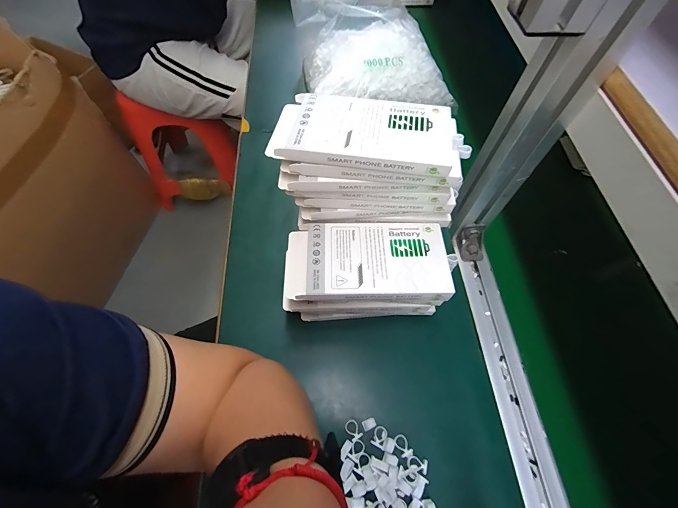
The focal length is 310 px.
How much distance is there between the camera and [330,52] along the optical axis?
0.500 metres

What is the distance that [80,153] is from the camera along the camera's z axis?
32.53 inches

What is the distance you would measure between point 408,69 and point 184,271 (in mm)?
864

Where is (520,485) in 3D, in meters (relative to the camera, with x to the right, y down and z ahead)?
(0.172, 0.220, 0.298)

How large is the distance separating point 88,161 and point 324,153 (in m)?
0.929

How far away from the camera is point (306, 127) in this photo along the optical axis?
10.43 inches

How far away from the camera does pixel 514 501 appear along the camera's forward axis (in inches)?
11.55

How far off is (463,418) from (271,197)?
354 millimetres

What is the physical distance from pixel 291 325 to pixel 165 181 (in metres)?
1.013

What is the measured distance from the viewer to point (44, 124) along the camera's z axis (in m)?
0.700

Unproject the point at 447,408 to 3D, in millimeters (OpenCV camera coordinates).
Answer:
(112, 159, 322)

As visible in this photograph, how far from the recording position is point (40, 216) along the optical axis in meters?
0.741

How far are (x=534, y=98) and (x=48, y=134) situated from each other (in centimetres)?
95.2

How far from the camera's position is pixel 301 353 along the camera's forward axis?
368 millimetres

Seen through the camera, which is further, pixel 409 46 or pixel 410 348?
pixel 409 46

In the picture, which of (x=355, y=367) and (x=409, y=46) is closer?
(x=355, y=367)

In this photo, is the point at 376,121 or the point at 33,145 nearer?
the point at 376,121

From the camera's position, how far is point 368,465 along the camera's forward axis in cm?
29.4

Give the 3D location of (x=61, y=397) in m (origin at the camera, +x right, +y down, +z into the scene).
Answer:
(-0.140, 0.073, 0.159)

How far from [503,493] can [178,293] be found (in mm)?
925

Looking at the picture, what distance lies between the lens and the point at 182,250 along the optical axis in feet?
3.451

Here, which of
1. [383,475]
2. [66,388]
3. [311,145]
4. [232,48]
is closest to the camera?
[66,388]

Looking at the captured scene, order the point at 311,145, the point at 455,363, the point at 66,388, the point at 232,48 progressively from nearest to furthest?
the point at 66,388 → the point at 311,145 → the point at 455,363 → the point at 232,48
